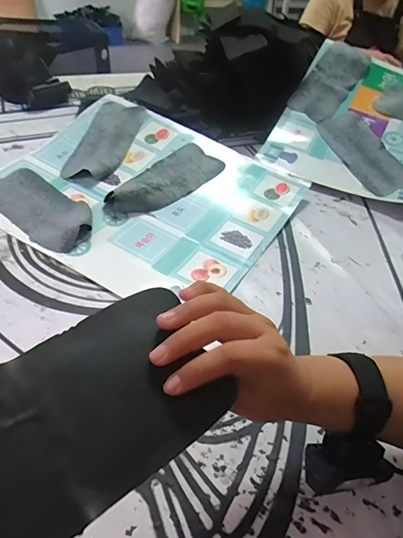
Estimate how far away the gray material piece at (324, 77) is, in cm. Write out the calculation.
Opposite edges: (358, 49), (306, 115)
Physical size ≈ 18.9 cm
Size in the image = √((358 - 306)² + (115 - 49)²) = 84 px
Focal length ≈ 380 px
Depth = focal length × physical size / size in the image = 380 × 18.9 / 84 = 85.5 cm
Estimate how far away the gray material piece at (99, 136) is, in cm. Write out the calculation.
Opposite edges: (115, 101), (67, 179)
Physical size ≈ 17.7 cm
Size in the image = √((115 - 67)² + (179 - 101)²) = 92 px
Depth = focal length × physical size / size in the image = 380 × 17.7 / 92 = 73.1 cm
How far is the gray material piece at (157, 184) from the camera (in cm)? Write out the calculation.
Opposite edges: (113, 215), (211, 156)
Physical size ≈ 20.2 cm
Size in the image = √((211 - 113)² + (215 - 156)²) = 114 px
Depth = focal length × physical size / size in the image = 380 × 20.2 / 114 = 67.3 cm
